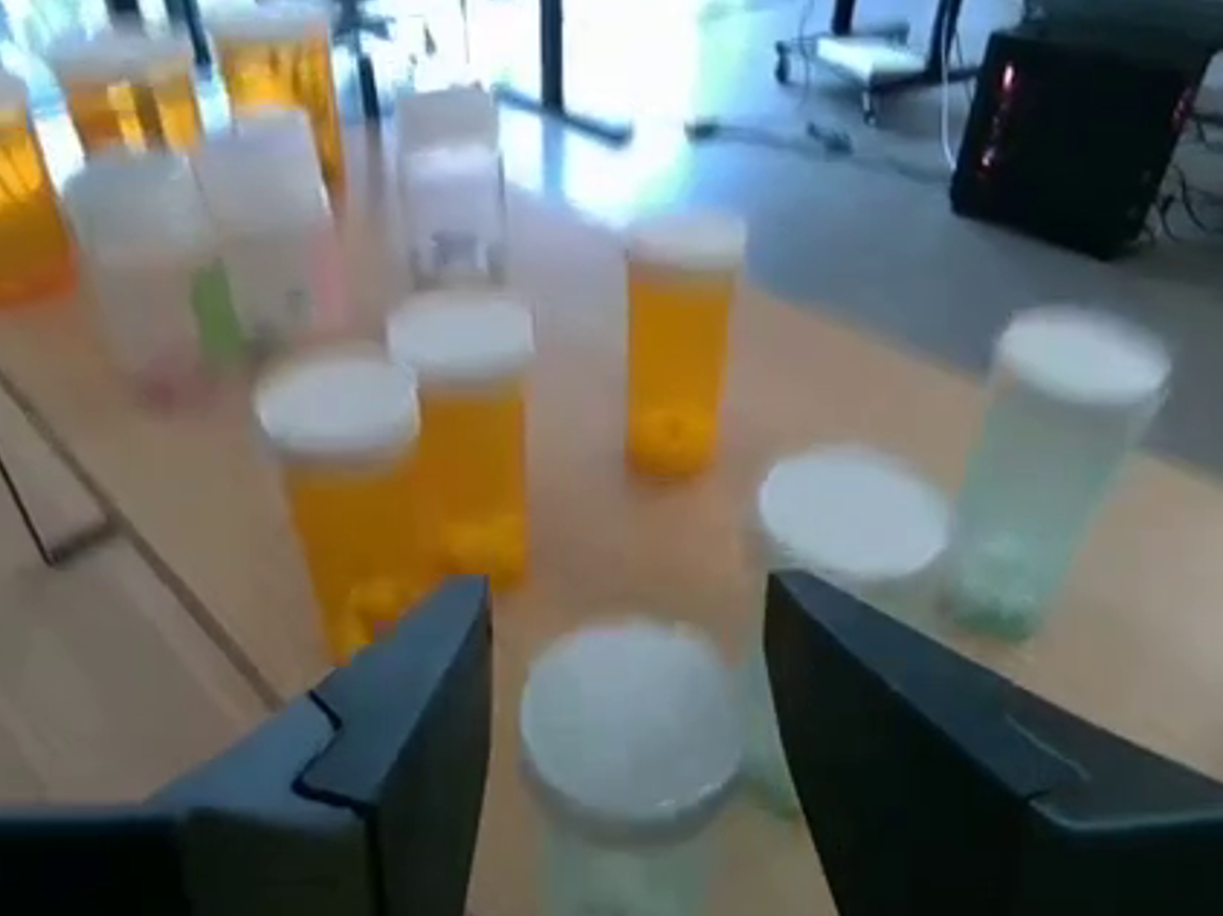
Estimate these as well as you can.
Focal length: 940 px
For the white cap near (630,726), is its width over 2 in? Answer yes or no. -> no
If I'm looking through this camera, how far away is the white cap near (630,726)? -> Somewhere near 101 mm.
